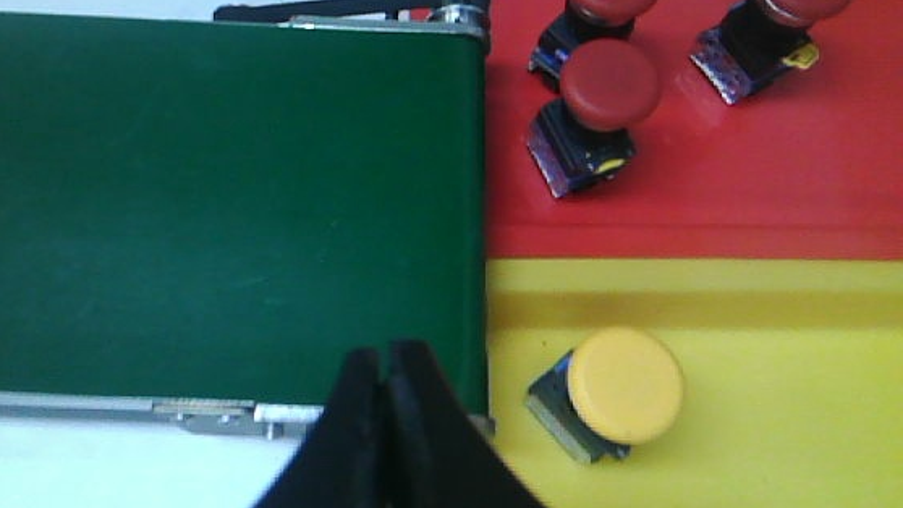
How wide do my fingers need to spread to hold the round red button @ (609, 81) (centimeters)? 3.7
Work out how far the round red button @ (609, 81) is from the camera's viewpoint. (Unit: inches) 11.9
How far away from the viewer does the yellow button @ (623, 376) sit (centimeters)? 26.1
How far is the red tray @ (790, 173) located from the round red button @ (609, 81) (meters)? 0.129
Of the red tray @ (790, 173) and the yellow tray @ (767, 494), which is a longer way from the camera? red tray
